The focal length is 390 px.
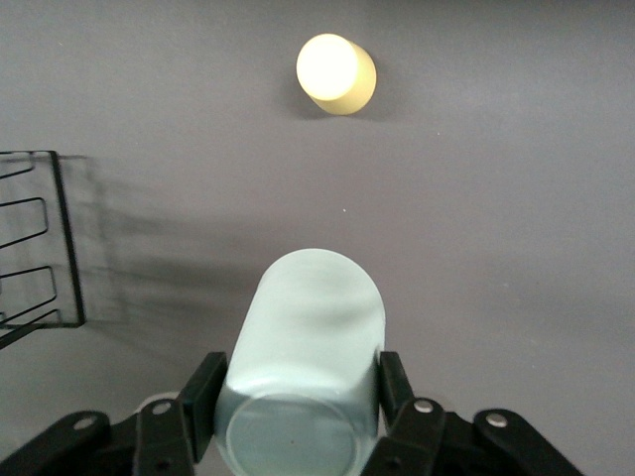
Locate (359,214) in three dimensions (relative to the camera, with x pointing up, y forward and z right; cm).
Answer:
(3.0, 46.5, 4.8)

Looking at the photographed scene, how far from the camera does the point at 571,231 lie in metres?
0.444

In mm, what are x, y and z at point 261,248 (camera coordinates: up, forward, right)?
(-11, 489, -75)

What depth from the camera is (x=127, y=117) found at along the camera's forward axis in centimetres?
46.2

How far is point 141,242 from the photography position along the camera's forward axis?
0.505 m

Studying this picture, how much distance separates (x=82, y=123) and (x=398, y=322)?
469 millimetres

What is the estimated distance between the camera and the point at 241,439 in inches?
4.99

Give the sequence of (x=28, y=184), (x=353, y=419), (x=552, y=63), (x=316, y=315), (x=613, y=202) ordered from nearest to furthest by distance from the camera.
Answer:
(x=353, y=419), (x=316, y=315), (x=552, y=63), (x=613, y=202), (x=28, y=184)

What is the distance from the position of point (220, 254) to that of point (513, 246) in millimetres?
362

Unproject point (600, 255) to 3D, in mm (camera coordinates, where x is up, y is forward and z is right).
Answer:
(-19, 447, 330)

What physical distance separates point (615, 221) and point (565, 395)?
236 millimetres

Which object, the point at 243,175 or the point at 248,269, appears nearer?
the point at 243,175

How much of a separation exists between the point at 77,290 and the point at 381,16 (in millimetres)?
525

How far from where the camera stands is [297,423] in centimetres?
12.3

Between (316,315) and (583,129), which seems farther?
(583,129)

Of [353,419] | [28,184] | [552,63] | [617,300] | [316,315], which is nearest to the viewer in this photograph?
[353,419]

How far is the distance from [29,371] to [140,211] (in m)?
0.332

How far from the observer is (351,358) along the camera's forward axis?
0.134m

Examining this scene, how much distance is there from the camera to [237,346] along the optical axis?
0.145 m

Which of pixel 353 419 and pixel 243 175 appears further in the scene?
pixel 243 175

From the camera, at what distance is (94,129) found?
1.543 ft

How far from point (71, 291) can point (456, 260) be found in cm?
52.3

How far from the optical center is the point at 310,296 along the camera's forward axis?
0.161 meters
